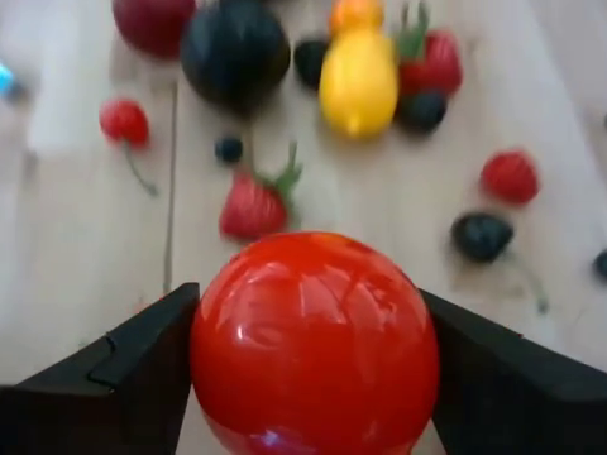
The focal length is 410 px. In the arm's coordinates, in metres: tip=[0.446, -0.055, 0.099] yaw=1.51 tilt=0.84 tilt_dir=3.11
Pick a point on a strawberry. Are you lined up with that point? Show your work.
Strawberry: at (256, 212)
Spot straight below the gripper: (301, 302)
Gap right in the picture ≈ -0.016 m
Gap up in the picture ≈ 0.058 m
Picture right, in the arm's axes = (cos(yaw), sin(yaw)) = (cos(1.51), sin(1.51)) = (0.061, 0.998)
Picture up, in the arm's axes = (-sin(yaw), cos(yaw)) = (-0.998, 0.061)
Move = gap right · picture right + gap up · picture up = -0.016 · (0.061, 0.998) + 0.058 · (-0.998, 0.061) = (-0.059, -0.012) m
Target = tip + move = (0.446, -0.055) + (-0.059, -0.012) = (0.387, -0.067) m
Length of the move = √((-0.059)² + (-0.012)²) = 0.060 m
Lined up (within 0.02 m)? 0.060 ≥ 0.02, so no
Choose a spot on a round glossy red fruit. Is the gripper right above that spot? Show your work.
Round glossy red fruit: at (315, 343)
Spot straight below the gripper: (301, 302)
Gap right in the picture ≈ 0.001 m
Gap up in the picture ≈ -0.019 m
Picture right, in the arm's axes = (cos(yaw), sin(yaw)) = (cos(1.51), sin(1.51)) = (0.061, 0.998)
Picture up, in the arm's axes = (-sin(yaw), cos(yaw)) = (-0.998, 0.061)
Move = gap right · picture right + gap up · picture up = 0.001 · (0.061, 0.998) + (-0.019) · (-0.998, 0.061) = (0.019, 0.000) m
Target = tip + move = (0.446, -0.055) + (0.019, 0.000) = (0.465, -0.055) m
Length of the move = √(0.019² + 0.000²) = 0.019 m
Lined up (within 0.02 m)? 0.019 < 0.02, so yes
